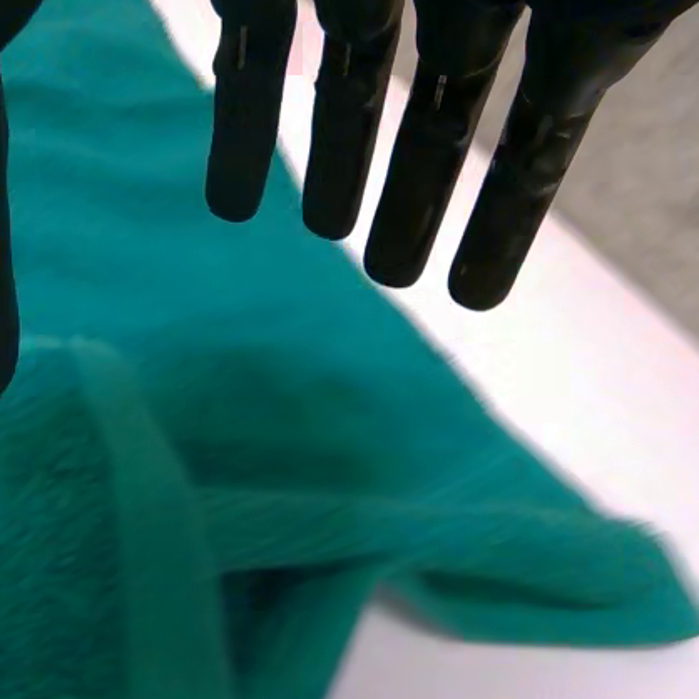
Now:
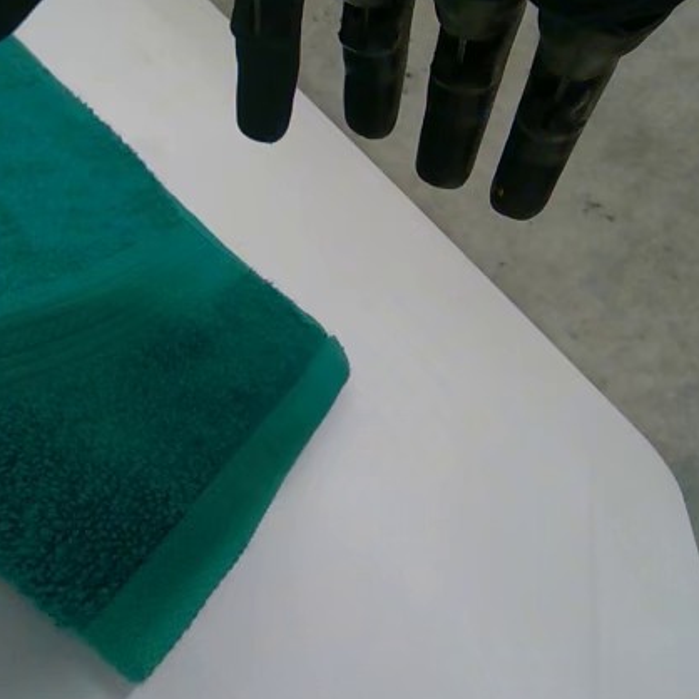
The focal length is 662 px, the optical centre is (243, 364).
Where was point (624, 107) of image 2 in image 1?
out of view
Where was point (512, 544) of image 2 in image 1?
out of view
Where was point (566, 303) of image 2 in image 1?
out of view
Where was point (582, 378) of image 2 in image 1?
out of view
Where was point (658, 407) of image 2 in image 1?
out of view
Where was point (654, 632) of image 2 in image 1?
out of view
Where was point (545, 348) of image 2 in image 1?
out of view
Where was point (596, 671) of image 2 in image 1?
out of view
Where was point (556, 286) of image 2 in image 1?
out of view
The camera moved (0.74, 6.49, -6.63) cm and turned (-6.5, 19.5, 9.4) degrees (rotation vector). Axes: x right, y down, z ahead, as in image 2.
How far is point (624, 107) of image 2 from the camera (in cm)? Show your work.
Same point in image 1: out of view, so can't triangulate
Depth by eye ≈ 53.9 cm
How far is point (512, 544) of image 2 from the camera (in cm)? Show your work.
Same point in image 1: out of view, so can't triangulate
Depth by eye ≈ 32.0 cm
